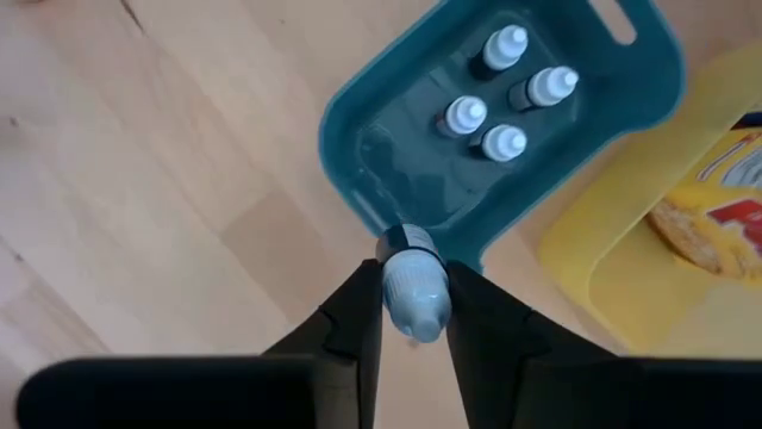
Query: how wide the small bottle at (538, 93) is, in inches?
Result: 0.7 inches
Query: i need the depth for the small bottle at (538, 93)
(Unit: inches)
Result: 7.5 inches
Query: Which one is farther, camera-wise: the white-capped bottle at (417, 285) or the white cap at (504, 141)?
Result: The white cap
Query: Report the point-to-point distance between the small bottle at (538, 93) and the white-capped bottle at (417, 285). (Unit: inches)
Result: 5.6 inches
